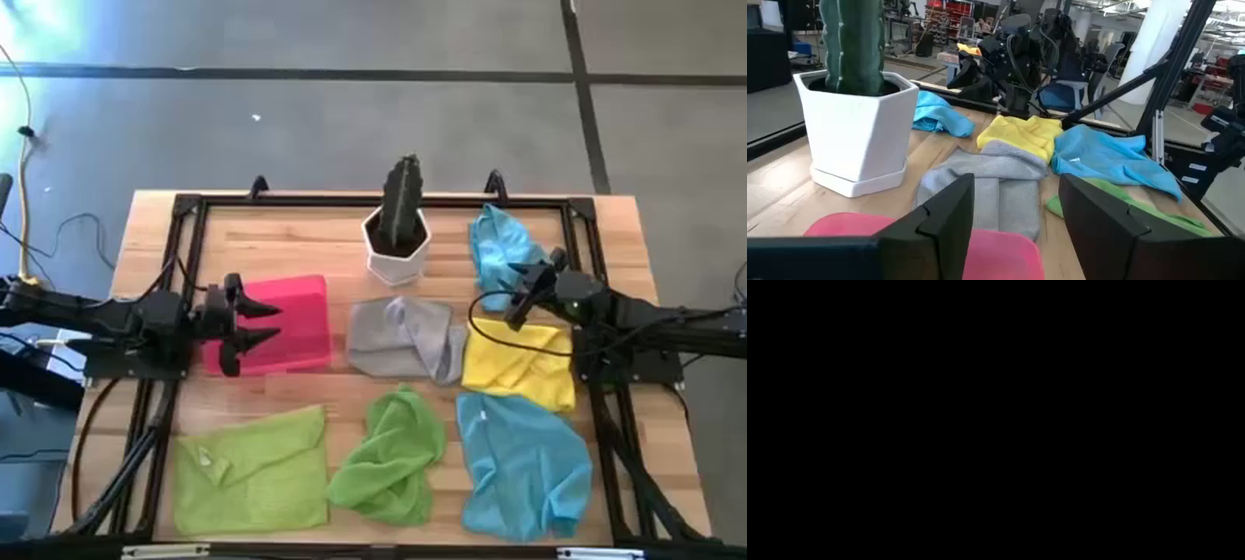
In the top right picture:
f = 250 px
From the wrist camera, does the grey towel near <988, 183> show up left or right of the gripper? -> Left
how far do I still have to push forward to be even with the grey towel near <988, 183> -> 245 millimetres
